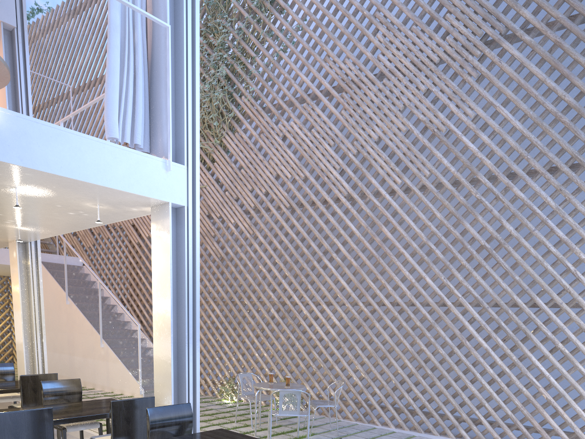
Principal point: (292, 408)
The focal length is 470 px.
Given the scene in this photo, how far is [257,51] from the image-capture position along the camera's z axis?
12.5 ft

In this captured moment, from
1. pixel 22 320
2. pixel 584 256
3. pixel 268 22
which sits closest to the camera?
pixel 584 256

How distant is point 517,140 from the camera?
2829 millimetres

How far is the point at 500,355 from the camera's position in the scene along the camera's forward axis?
159 inches

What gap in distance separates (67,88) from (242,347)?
155 inches

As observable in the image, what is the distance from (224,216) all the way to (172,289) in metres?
2.32

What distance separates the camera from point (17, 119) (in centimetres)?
156

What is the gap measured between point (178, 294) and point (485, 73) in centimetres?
234

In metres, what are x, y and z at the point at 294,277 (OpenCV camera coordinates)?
(0.02, -1.09, 3.89)

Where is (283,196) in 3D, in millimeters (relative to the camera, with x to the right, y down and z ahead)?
(-72, -1719, 3809)

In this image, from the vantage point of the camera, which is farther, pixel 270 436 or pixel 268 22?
pixel 268 22

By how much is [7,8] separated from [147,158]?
7.39 ft

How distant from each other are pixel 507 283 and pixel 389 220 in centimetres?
132

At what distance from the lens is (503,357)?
9.94 ft

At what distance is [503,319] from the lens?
4.00 meters

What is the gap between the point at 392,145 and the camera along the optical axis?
3218 mm

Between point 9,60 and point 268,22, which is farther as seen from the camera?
point 268,22

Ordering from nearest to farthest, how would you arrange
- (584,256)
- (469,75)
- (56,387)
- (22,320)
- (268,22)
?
(56,387) → (584,256) → (469,75) → (22,320) → (268,22)

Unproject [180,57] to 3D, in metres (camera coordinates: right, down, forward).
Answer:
(-0.47, -1.48, 1.98)

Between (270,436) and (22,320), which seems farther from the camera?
(22,320)

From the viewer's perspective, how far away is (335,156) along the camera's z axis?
347 cm

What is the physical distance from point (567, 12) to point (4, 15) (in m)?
3.40

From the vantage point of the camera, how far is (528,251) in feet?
9.26
